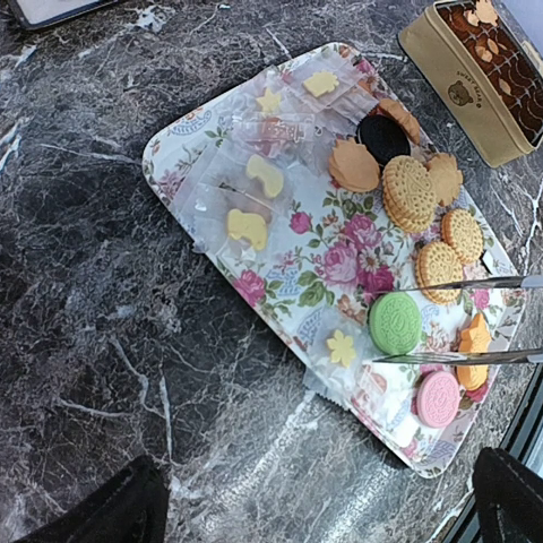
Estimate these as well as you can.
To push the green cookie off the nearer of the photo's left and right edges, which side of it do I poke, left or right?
left
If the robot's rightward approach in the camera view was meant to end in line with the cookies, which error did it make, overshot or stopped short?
stopped short
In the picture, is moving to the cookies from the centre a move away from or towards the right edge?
towards
